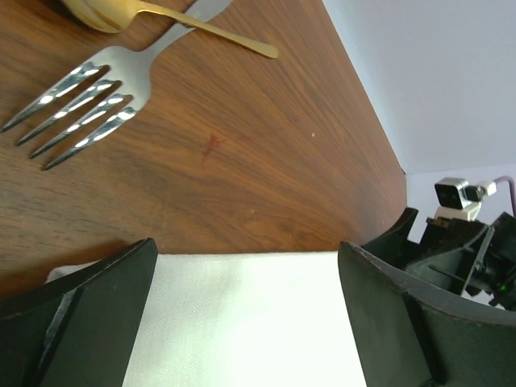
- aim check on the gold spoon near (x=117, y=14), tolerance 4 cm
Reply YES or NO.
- NO
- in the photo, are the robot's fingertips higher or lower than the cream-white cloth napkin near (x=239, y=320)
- The robot's fingertips are higher in the photo.
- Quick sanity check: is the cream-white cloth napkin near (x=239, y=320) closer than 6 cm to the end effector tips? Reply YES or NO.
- NO
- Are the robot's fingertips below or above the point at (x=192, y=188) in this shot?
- In the shot, the robot's fingertips are below the point at (x=192, y=188).
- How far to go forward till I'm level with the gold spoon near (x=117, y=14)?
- 3 in from the fingertips.
